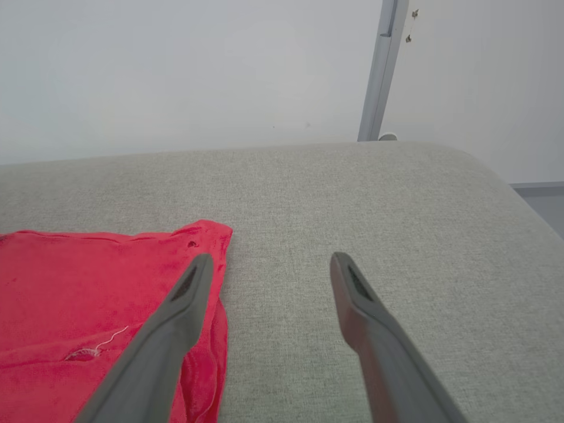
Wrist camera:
1. Is the grey upright post at 379,71 less than 40 cm away from where the picture was taken?
no
2. Is the garment at 6,305 less than 40 cm away from where the picture was taken?
yes
3. Is point 389,178 less than 20 cm away from where the picture was taken?
no
4. Is point 191,27 less than 20 cm away from where the picture was taken?
no
5. Is point 342,221 less than 70 cm away from where the picture was taken?
yes
6. Is point 319,29 less than 62 cm away from where the picture was taken?
yes
